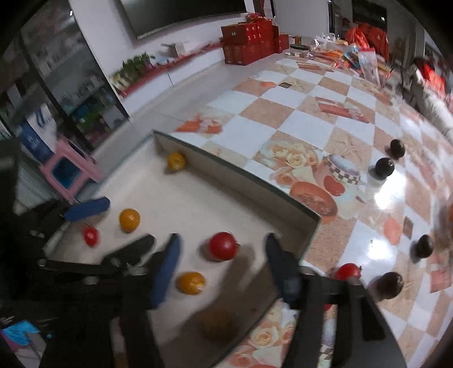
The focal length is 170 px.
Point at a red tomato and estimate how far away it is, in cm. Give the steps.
Location: (222, 245)
Edges: (216, 233), (229, 259)
Apparent size = √((229 - 216)² + (259 - 233)²) = 29 px
Real size ≈ 2.2 cm
Distance = focal length · real size / apparent size = 170 · 2.2 / 29 = 12.9 cm
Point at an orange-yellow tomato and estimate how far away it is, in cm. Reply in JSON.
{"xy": [129, 217], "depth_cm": 15.6}
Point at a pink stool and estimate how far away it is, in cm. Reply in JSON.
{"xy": [78, 158], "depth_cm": 88.9}
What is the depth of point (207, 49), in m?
1.47
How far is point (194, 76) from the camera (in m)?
1.62
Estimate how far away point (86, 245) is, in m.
0.17
